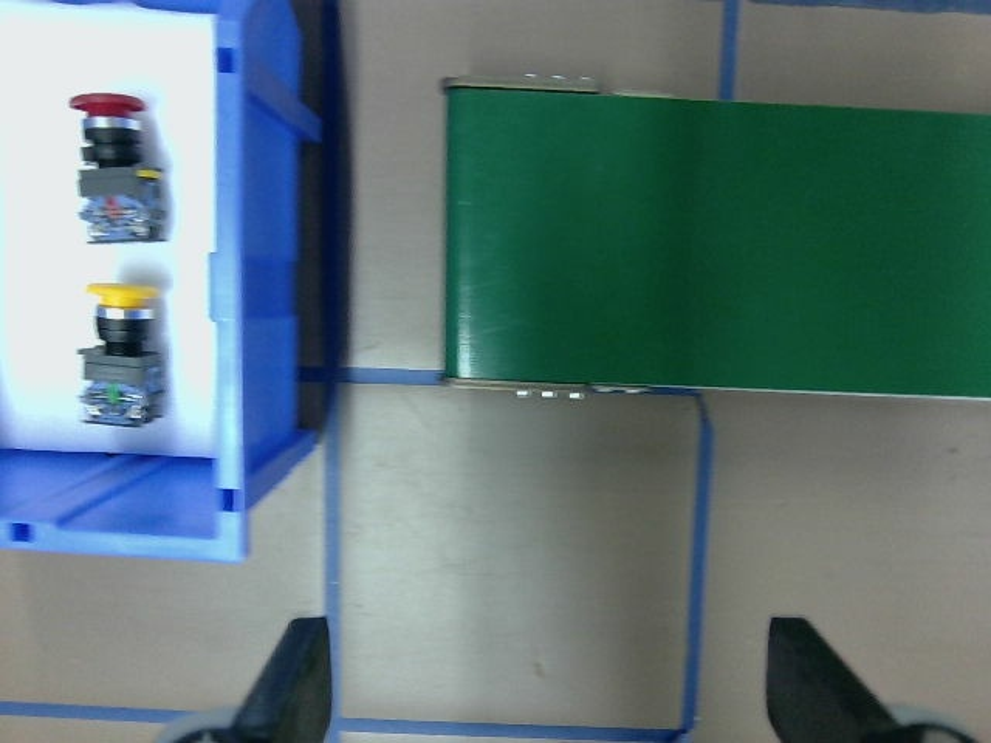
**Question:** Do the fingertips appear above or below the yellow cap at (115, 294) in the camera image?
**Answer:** Below

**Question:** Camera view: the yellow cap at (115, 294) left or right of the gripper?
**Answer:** Left

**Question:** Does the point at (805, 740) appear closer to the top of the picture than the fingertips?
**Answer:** No

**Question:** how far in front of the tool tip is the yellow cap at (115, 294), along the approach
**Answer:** About 24.1cm

